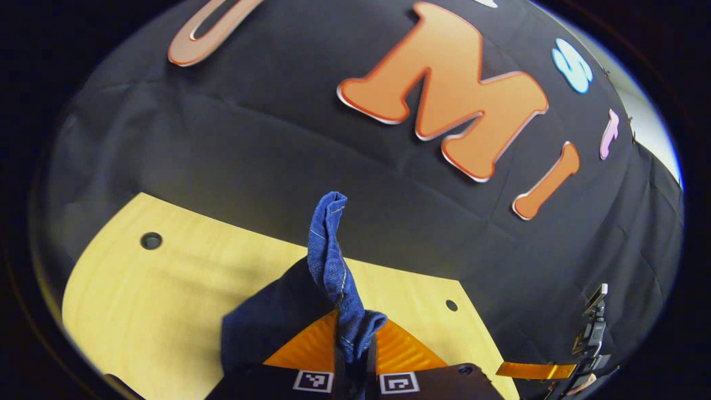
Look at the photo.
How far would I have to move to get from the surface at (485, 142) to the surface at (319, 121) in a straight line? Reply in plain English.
Best guess: 32.5 cm.
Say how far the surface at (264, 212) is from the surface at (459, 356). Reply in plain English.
approx 71.9 cm
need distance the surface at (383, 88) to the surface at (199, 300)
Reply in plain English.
They're about 55.3 cm apart.
